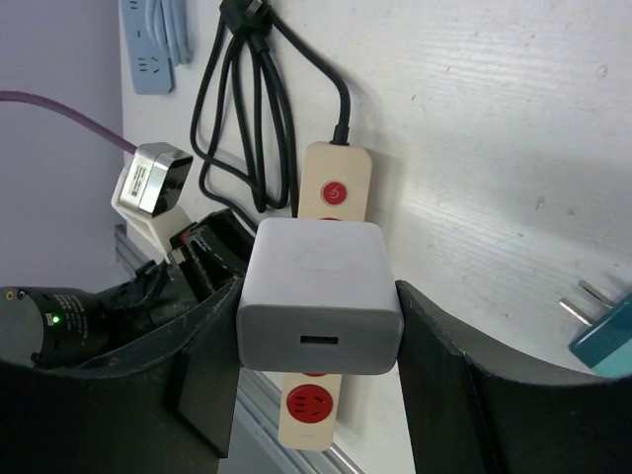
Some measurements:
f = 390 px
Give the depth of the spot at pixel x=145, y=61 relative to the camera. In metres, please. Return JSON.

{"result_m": 0.457}

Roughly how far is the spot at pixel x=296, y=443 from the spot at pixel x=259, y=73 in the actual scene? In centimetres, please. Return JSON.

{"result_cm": 31.6}

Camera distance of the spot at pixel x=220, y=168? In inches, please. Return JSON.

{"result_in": 16.2}

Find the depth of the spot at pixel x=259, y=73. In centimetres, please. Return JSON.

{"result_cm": 34.1}

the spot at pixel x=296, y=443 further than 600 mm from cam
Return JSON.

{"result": false}

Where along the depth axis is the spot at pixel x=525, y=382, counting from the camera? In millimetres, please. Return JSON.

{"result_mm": 49}

